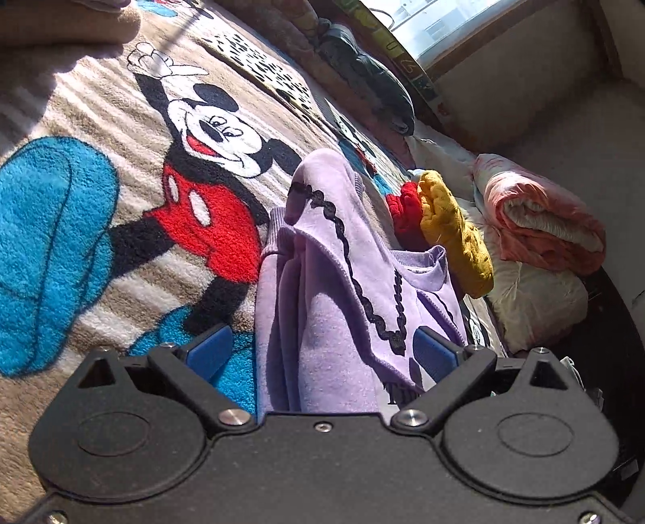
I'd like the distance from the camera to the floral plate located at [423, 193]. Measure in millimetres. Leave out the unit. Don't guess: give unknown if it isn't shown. unknown
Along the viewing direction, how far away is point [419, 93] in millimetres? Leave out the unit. 1442
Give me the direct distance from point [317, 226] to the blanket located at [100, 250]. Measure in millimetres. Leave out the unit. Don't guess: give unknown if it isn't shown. 106
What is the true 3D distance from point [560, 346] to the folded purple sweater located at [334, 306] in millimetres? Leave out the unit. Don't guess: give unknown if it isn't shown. 1243
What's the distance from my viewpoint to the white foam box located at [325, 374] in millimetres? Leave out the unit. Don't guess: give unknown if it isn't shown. unknown
